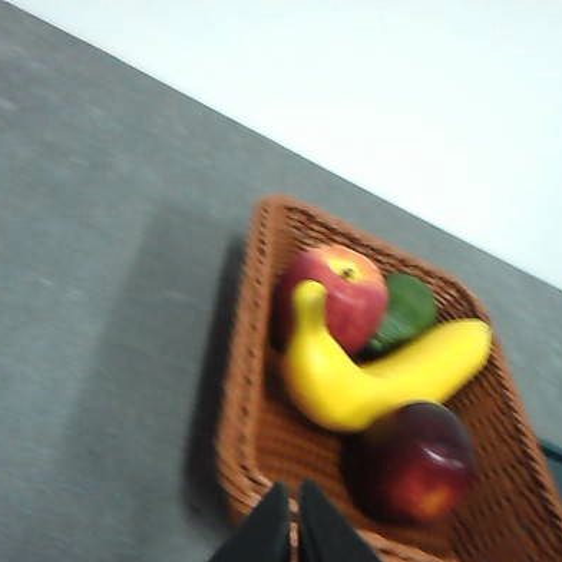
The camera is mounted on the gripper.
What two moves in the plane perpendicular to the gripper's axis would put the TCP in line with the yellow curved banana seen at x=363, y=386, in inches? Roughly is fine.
1 in to the right; 3 in down

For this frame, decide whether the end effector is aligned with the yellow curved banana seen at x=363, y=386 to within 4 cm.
no

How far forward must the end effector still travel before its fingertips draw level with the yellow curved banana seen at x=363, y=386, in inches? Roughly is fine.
9 in

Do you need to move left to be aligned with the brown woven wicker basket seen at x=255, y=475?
yes

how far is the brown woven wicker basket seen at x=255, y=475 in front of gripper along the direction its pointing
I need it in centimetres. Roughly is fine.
11 cm

